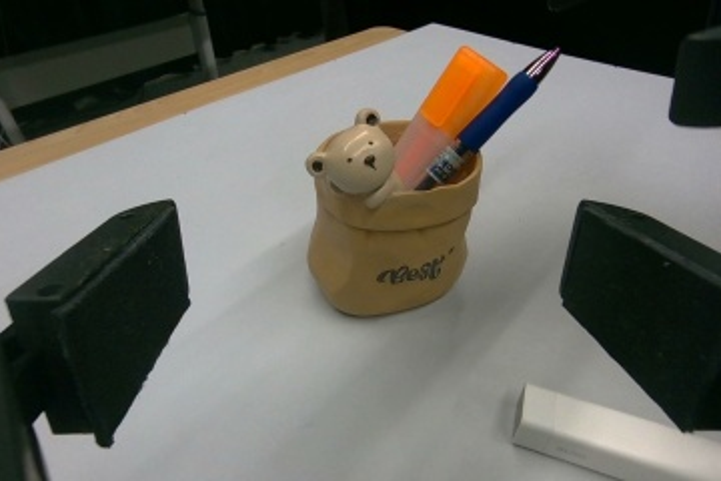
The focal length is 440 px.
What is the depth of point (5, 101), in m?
1.419
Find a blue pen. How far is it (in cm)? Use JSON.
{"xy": [519, 89], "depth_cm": 18.7}
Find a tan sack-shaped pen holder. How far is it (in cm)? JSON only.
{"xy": [387, 255], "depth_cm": 19.9}
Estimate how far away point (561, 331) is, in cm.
22.2
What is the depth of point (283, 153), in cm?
36.0
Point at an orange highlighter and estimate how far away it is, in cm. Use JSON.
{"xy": [473, 79], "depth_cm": 19.0}
